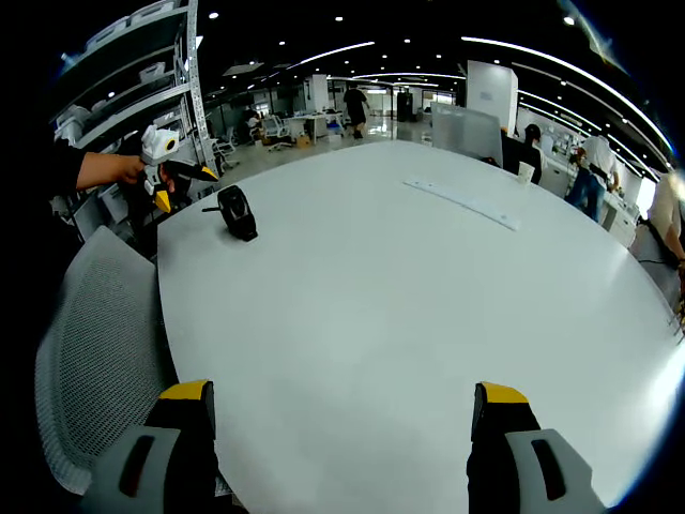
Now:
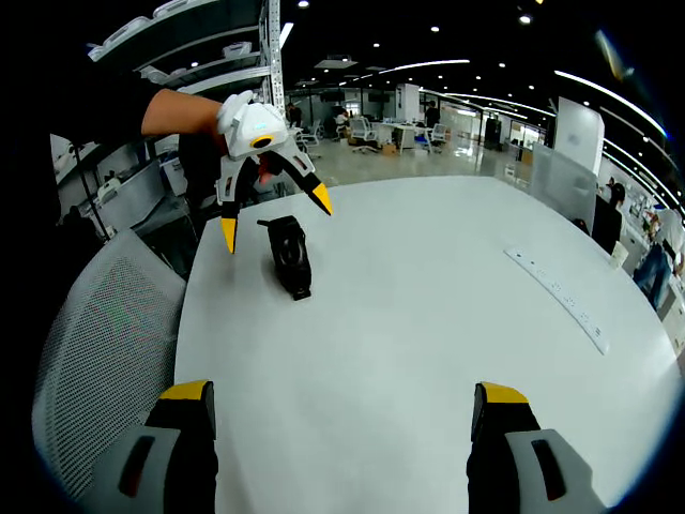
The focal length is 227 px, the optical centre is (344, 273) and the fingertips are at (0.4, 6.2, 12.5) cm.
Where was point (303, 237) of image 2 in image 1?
[245, 198]
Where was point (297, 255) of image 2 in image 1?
[242, 207]
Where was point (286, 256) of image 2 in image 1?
[235, 208]
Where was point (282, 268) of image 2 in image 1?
[233, 223]
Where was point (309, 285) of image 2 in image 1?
[256, 229]
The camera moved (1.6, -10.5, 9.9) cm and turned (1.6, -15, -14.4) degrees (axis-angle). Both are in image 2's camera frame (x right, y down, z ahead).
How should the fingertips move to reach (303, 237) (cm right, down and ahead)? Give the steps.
In image 1: (245, 198)
Lens distortion: too large to triangulate
Depth by eye ≈ 31.5 cm
Right of the camera ≈ -5.9 cm
Down from the camera ≈ -5.1 cm
From the fingertips = (right, down, depth) − fingertips = (-5.9, -5.1, 31.5) − (0.4, 6.2, 12.5) = (-6.3, -11.3, 19.0) cm
Would the fingertips close on that exact spot? no
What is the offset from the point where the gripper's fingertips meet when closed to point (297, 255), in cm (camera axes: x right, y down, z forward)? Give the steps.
In image 1: (242, 207)
Lens distortion: too large to triangulate
Depth by eye ≈ 29.6 cm
Right of the camera ≈ -6.4 cm
Down from the camera ≈ -2.4 cm
From the fingertips = (right, down, depth) − fingertips = (-6.4, -2.4, 29.6) − (0.4, 6.2, 12.5) = (-6.8, -8.6, 17.1) cm
Would the fingertips close on that exact spot? no
